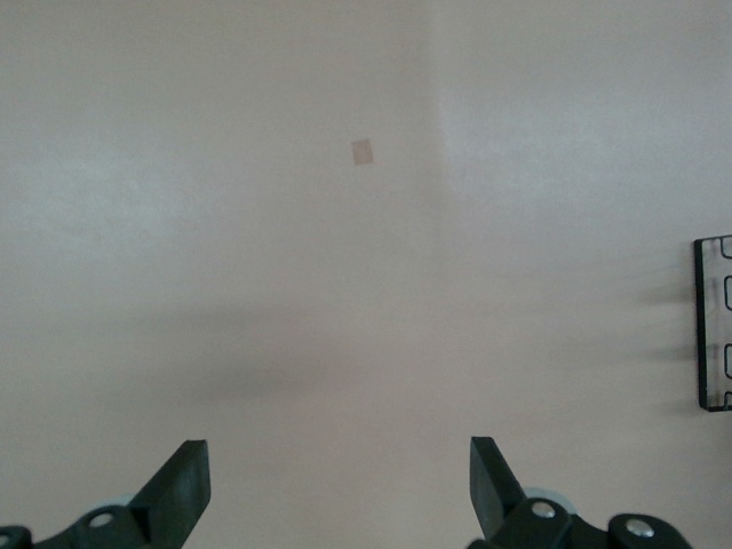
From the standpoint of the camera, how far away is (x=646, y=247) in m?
0.56

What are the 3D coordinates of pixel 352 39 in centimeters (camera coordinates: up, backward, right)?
(29.3, -53.8, -2.0)

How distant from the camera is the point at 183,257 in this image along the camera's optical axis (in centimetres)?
57.7

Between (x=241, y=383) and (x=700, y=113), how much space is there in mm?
672

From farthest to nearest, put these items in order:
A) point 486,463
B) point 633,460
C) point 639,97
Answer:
point 633,460
point 639,97
point 486,463

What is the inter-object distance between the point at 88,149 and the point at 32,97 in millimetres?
92

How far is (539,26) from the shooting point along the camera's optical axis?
20.84 inches

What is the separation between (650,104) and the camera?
536mm

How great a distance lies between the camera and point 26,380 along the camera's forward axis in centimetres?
60.4

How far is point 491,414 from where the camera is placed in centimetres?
58.9

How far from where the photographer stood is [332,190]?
1.840ft

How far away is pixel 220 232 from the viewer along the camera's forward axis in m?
0.57

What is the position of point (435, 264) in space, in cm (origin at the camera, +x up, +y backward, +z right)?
(1.9, -56.8, 8.4)

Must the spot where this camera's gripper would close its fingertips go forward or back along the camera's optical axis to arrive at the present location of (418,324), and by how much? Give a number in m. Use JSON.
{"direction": "forward", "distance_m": 0.414}

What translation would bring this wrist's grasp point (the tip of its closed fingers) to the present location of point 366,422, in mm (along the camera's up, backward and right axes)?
(-130, -432, 6)

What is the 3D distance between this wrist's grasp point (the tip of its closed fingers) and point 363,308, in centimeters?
41.4

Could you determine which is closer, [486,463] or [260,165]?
[486,463]

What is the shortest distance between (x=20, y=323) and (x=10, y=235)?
119 mm

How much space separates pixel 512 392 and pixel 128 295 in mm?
526

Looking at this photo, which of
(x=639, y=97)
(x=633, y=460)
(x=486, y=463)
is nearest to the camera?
(x=486, y=463)

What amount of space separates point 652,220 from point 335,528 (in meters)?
0.59

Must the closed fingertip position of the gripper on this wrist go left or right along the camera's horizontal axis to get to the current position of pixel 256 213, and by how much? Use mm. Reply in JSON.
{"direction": "left", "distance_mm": 134}

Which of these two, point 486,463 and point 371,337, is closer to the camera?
point 486,463

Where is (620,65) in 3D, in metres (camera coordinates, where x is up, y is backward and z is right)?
(0.259, -0.532, 0.304)

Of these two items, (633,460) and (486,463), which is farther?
(633,460)

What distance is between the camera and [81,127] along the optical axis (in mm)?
561

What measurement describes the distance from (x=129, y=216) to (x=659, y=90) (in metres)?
0.68
